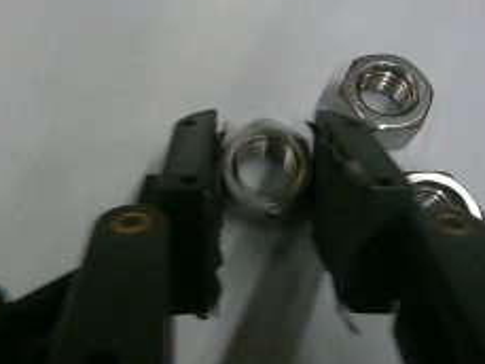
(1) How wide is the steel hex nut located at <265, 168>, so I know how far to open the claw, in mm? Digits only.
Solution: 19
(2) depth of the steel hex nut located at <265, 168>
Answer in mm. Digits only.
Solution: 102
